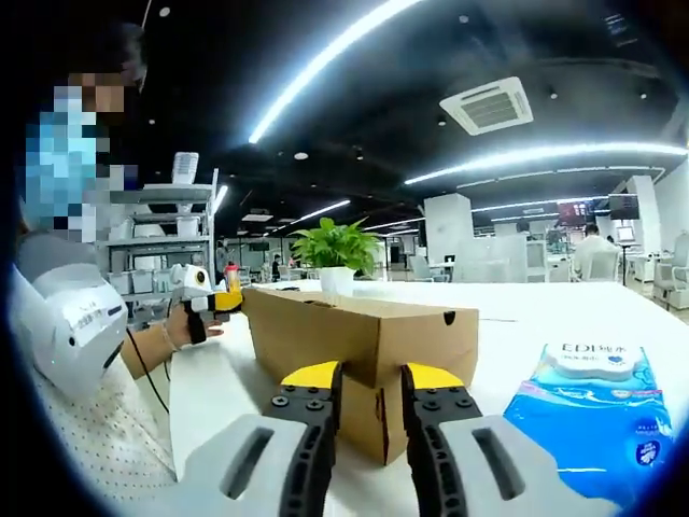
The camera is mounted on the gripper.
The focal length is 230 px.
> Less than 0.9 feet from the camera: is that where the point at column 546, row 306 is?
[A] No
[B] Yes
[A]
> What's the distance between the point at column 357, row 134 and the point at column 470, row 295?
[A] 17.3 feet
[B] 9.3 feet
[B]
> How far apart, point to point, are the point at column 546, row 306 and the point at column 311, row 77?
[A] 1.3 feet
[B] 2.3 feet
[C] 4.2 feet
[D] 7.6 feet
[D]
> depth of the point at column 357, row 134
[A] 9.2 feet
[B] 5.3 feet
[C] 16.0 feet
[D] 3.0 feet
[A]
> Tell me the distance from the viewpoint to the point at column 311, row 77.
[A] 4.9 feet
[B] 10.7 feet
[A]
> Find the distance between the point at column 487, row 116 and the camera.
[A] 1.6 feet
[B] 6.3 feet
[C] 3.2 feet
[B]
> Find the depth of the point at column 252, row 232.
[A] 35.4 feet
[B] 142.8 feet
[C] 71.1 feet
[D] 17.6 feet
[D]
